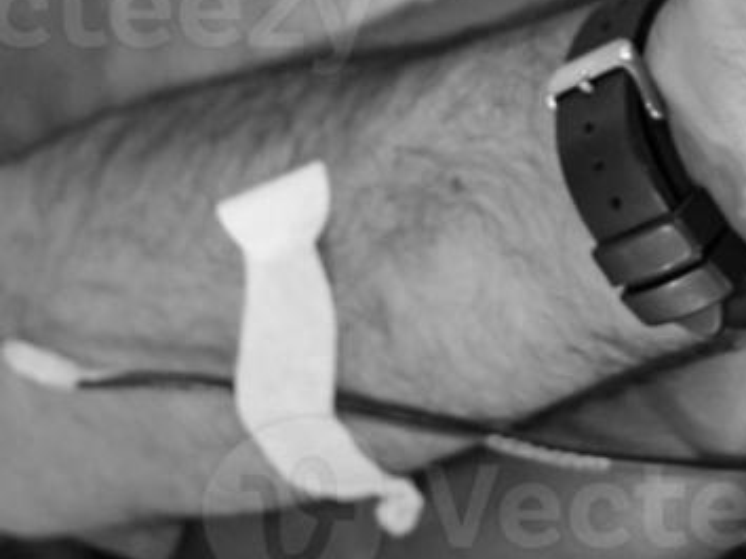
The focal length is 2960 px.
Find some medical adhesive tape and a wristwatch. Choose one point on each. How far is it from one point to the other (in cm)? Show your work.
Medical adhesive tape: pixel (300, 349), depth ≈ 50.5 cm
Wristwatch: pixel (652, 186), depth ≈ 45.0 cm
Gap across the image ≈ 6.8 cm
Depth gap = 50.5 − 45.0 = 5.5 cm
Total distance = √(gap across the image² + depth gap²) = √(6.8² + 5.5²) = 8.7 cm
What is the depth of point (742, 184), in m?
0.45
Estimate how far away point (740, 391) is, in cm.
50.1
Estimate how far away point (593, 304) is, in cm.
47.3
